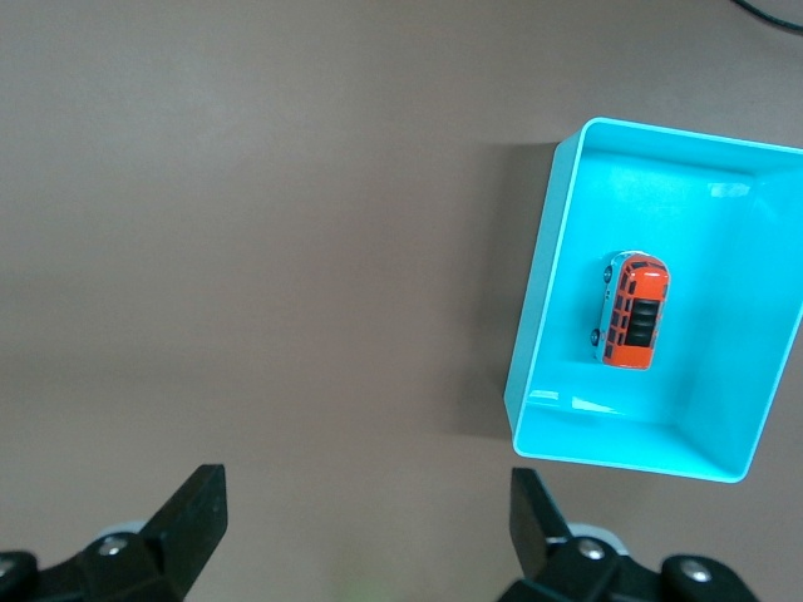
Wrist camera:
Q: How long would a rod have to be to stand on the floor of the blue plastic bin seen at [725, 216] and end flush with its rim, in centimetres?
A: 10.4 cm.
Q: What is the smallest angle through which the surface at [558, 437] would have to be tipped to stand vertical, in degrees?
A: 2 deg.
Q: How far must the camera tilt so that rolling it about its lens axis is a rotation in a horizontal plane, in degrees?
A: 13 deg.
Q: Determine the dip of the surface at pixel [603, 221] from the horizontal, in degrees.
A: 1 deg.
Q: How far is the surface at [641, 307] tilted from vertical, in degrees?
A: 82 deg.
